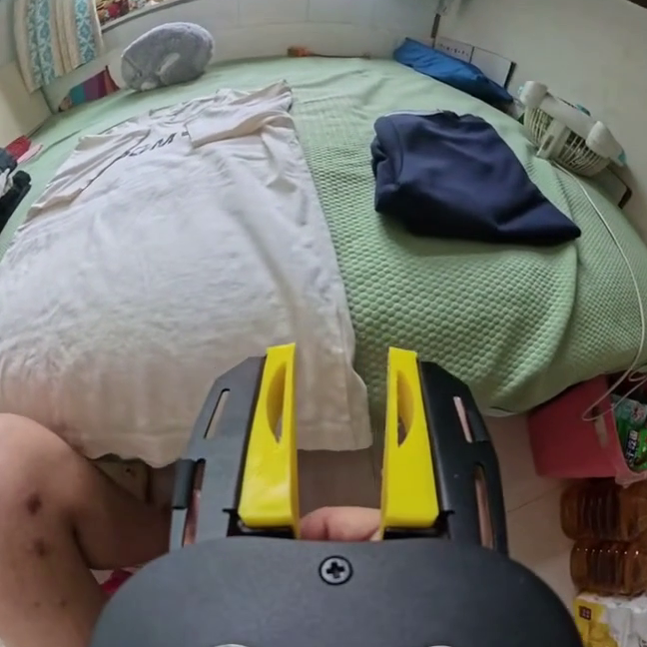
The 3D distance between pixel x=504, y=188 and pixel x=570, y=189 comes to 23.1 cm.
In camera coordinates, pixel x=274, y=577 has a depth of 3.8 cm.
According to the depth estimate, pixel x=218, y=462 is 6.8 cm from the camera.
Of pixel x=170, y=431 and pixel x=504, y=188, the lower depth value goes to pixel x=170, y=431.
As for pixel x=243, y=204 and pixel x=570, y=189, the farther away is pixel x=570, y=189.
